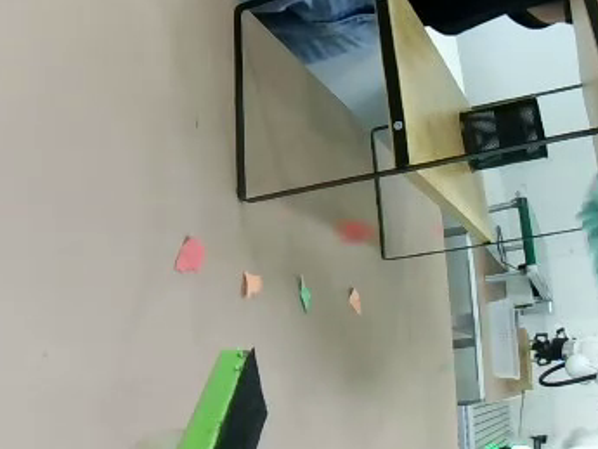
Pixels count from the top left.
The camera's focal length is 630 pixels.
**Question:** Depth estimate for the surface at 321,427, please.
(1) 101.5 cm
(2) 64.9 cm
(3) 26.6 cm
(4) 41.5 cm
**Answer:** (2) 64.9 cm

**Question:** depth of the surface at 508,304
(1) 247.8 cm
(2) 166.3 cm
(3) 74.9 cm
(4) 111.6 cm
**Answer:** (1) 247.8 cm

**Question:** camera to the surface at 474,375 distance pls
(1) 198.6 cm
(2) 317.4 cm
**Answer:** (1) 198.6 cm

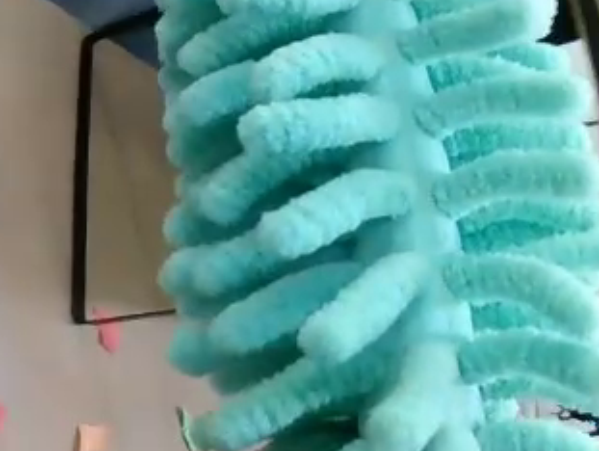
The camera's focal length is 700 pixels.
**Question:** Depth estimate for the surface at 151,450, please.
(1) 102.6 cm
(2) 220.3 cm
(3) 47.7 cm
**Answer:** (3) 47.7 cm

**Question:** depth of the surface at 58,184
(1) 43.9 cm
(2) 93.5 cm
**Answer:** (1) 43.9 cm

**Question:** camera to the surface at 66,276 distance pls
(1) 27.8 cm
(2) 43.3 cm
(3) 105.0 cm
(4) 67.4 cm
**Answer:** (2) 43.3 cm

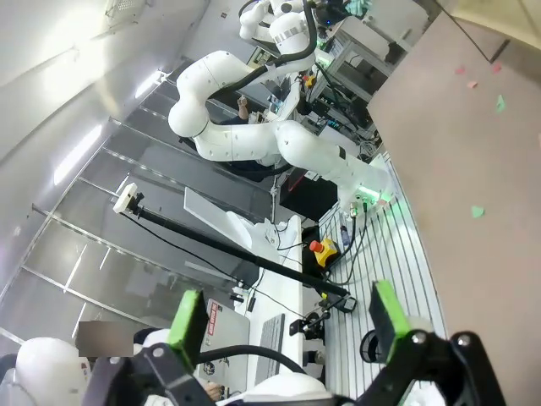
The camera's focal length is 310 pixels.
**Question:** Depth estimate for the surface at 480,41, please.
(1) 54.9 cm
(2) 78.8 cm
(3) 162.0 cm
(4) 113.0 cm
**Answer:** (1) 54.9 cm

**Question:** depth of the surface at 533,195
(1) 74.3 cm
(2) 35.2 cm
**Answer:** (2) 35.2 cm

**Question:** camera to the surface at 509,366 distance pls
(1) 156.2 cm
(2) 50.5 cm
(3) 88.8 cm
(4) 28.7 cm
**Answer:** (4) 28.7 cm

